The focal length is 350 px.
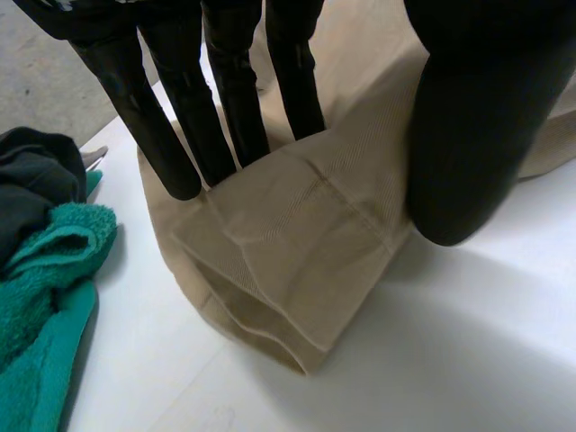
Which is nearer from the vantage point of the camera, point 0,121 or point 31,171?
point 31,171

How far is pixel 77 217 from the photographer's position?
8.90 inches

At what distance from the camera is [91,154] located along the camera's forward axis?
1.519ft

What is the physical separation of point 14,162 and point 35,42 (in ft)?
1.157

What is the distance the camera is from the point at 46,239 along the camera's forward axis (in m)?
0.207

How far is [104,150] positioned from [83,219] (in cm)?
27.9

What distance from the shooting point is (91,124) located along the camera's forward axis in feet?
1.842

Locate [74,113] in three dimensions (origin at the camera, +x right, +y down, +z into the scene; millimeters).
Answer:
(-333, -163, 544)

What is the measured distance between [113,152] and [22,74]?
21.3cm

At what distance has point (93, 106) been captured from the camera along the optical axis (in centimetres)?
55.7

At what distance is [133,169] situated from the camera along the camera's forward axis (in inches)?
14.08

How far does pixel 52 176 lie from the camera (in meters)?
0.253

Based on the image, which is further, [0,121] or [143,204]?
[0,121]

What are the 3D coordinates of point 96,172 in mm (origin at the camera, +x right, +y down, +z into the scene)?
(-205, -50, 375)

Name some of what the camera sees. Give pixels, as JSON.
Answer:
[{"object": "green towel", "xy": [45, 287]}, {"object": "tan shorts", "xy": [307, 260]}]

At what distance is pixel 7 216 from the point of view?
0.206 metres

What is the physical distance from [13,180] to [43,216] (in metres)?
0.041
